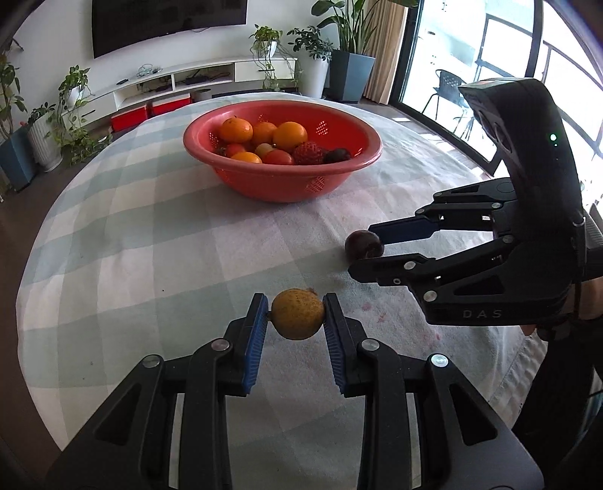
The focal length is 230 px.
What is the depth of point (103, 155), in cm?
28.0
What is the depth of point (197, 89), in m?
1.59
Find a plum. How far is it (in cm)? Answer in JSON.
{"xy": [361, 242], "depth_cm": 17.5}
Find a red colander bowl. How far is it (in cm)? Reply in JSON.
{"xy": [263, 181], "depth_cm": 17.6}
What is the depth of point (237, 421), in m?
0.10
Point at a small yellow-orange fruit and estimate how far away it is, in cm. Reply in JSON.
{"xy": [297, 314], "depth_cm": 10.4}
